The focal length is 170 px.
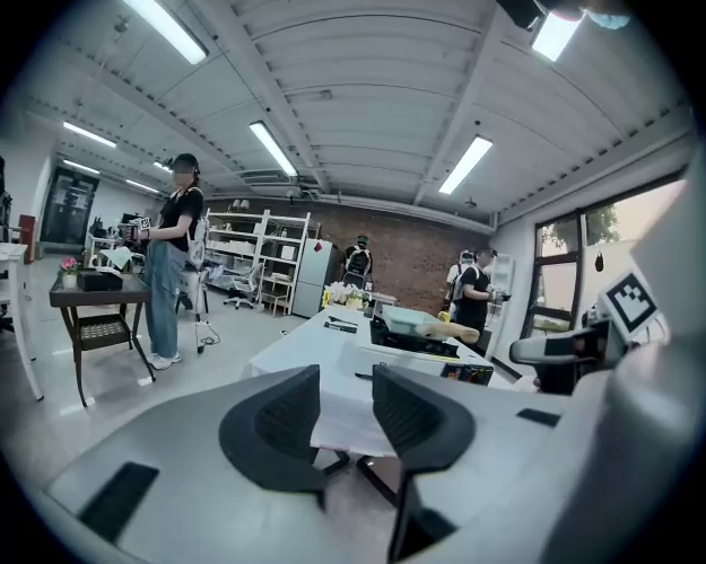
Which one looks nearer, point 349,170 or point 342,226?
point 349,170

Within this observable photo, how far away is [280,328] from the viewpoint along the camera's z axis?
2440mm

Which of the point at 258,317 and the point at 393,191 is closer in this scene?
the point at 258,317

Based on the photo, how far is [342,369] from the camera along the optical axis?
0.374 meters

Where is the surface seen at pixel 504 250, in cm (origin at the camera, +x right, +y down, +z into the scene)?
(303.3, -62.6, 276.9)

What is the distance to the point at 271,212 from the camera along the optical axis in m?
3.826

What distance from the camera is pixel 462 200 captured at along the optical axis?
2.927 metres

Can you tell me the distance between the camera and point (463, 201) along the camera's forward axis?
295.3 cm

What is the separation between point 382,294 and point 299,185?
2912 mm

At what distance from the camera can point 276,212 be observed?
150.22 inches

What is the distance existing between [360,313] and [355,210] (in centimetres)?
341.1

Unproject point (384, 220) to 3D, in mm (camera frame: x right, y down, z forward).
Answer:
(691, -1343, 3575)

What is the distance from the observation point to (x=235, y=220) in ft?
11.499

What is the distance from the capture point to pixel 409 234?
138.85 inches

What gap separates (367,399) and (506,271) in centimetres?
346.6

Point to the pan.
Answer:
(409, 319)

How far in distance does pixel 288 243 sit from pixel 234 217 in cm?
163.8

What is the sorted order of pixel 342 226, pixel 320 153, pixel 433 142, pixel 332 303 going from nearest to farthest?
pixel 332 303, pixel 433 142, pixel 320 153, pixel 342 226
